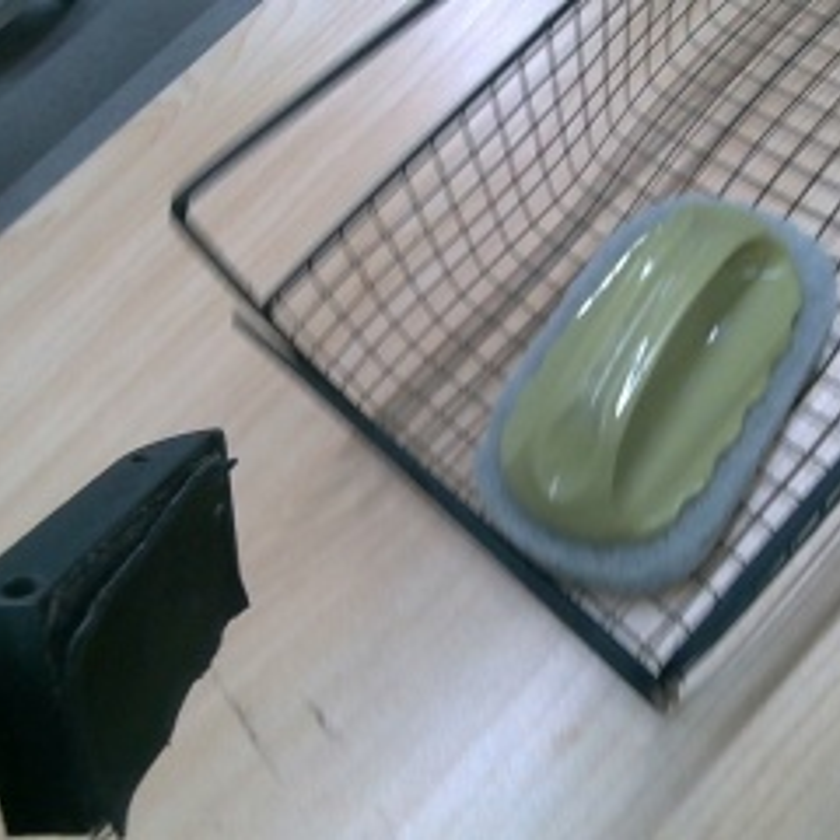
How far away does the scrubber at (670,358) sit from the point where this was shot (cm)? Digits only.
22.1

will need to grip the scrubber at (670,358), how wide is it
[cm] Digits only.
8.0

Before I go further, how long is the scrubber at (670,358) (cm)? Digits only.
12.9

